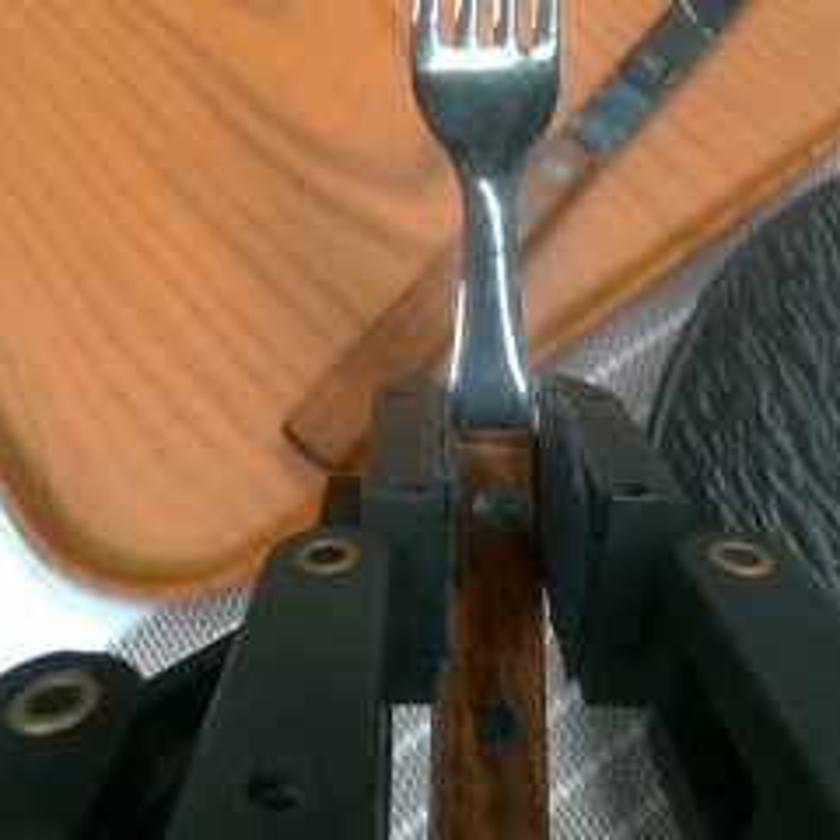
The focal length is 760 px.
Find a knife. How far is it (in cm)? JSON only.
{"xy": [400, 344], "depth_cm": 16.2}
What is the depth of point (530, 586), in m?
0.092
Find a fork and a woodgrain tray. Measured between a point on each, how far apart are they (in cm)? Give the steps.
Fork: at (484, 85), depth ≈ 10.1 cm
Woodgrain tray: at (134, 190), depth ≈ 18.1 cm
Offset in the image plane ≈ 7.8 cm
Depth offset = 18.1 − 10.1 = 8.0 cm
Total distance = √(offset in the image plane² + depth offset²) = √(7.8² + 8.0²) = 11.2 cm
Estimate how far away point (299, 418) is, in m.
0.157
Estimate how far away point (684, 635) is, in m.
0.068
